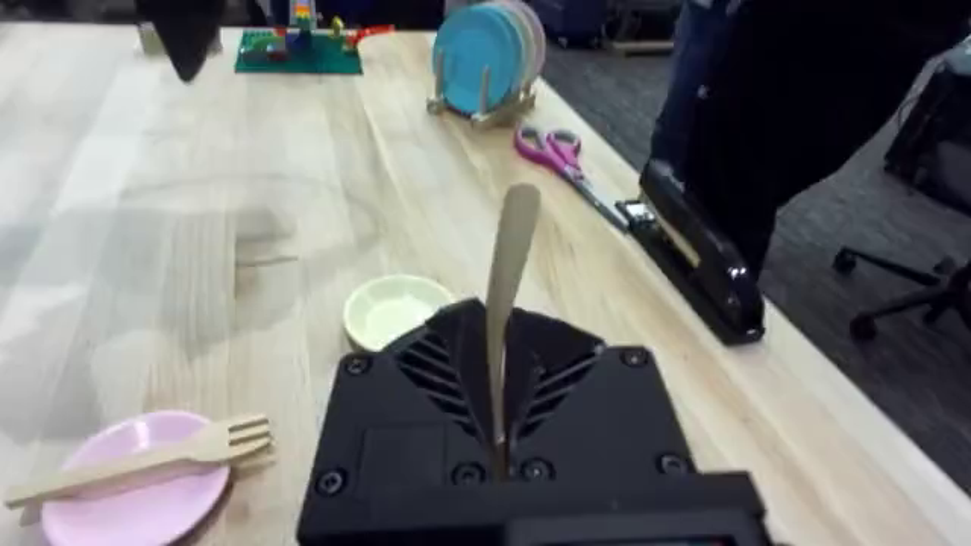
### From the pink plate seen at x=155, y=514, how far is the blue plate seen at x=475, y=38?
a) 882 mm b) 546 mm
b

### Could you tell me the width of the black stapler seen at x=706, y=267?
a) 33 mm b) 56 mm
b

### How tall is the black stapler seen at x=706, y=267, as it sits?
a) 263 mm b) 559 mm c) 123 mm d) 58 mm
d

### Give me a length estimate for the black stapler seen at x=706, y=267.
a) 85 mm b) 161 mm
b

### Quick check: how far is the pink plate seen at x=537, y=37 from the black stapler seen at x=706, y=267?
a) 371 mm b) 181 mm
a

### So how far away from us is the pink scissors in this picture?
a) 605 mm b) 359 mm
a

